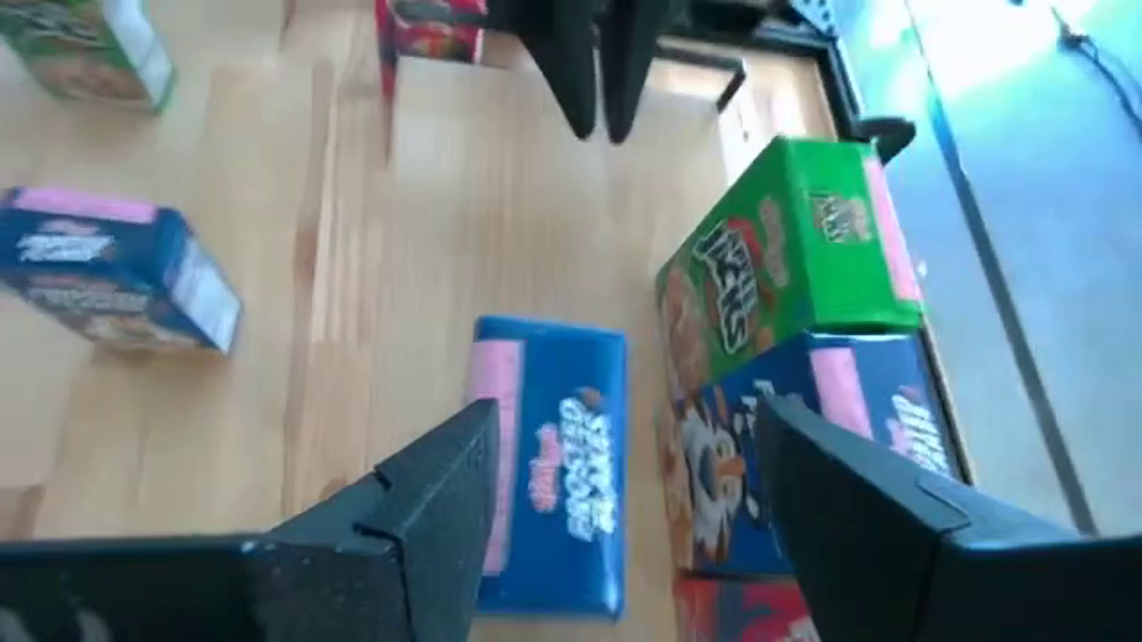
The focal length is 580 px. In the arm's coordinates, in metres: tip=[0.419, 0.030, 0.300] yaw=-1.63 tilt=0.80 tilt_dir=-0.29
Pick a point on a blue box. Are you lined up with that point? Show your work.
Blue box: pixel (548, 459)
Going straight down, the gripper lands at: (591, 456)
Error right in the image ≈ -0.010 m
Error up in the image ≈ -0.001 m
Image right, in the arm's axes = (cos(yaw), sin(yaw)) = (cos(-1.63), sin(-1.63)) = (-0.059, -0.998)
Image up, in the arm's axes = (-sin(yaw), cos(yaw)) = (0.998, -0.059)
Move = error right × image right + error up × image up = -0.010 × (-0.059, -0.998) + (-0.001) × (0.998, -0.059) = (0.000, 0.010) m
Goal = tip + move = (0.419, 0.030) + (0.000, 0.010) = (0.419, 0.040) m
Length of the move = √(0.000² + 0.010²) = 0.010 m
Lined up (within 0.02 m)? 0.010 < 0.02, so yes
